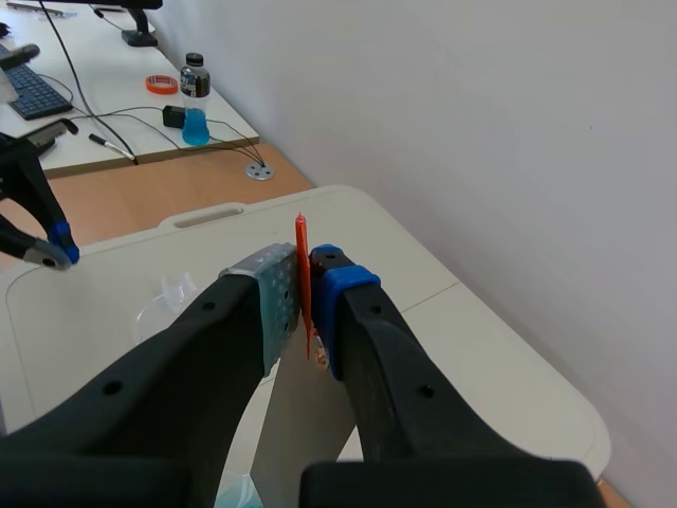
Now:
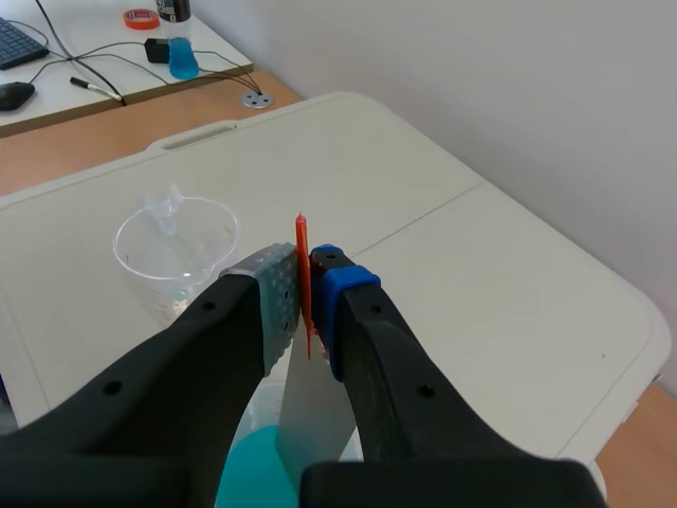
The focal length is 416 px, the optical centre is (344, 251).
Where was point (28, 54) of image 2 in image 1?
[53, 108]
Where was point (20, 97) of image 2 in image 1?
[40, 148]
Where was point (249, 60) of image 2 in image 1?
[256, 133]
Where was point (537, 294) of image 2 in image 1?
[499, 394]
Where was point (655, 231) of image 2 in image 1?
[606, 339]
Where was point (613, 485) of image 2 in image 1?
out of view
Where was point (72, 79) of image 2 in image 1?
[91, 136]
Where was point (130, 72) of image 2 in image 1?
[146, 134]
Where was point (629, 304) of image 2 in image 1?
[579, 409]
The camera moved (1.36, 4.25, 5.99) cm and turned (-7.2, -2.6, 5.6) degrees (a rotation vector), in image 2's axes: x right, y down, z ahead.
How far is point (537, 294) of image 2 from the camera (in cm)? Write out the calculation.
Same point in image 1: (499, 394)
Lens distortion: small
Corrected for the turn = (499, 394) rotated by (7.2, 2.6, -5.6) degrees = (526, 324)
Disparity in y = 324 - 294 = 30 px
Pixels from centre = 324 - 251 = 73 px
Depth = (focal length * move down - pixels from centre * move ahead) / disparity = (416 * 4.25 - 73 * 5.99) / 30 = (1768 - 437.27) / 30 = 1330.73 / 30 = 44.4 cm
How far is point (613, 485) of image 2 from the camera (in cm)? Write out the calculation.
Same point in image 1: out of view, so can't triangulate
Depth by eye ~ 55.8 cm
